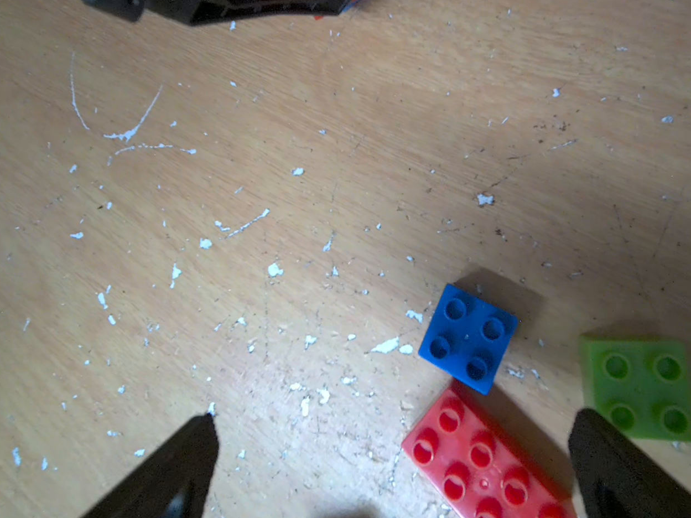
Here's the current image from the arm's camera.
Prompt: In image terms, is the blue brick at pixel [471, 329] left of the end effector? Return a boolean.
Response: False

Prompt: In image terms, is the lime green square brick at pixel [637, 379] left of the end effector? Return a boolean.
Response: False

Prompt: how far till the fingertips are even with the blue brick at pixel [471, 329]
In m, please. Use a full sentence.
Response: In the pointing direction, the distance still to close between the jaws and the blue brick at pixel [471, 329] is 0.057 m.

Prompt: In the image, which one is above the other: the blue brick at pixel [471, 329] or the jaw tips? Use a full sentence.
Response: In the image, the blue brick at pixel [471, 329] is above the jaw tips.

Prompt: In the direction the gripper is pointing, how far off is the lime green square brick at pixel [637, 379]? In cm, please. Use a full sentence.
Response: Along the tool axis, the lime green square brick at pixel [637, 379] sits beyond the tool tip by 3.4 cm.

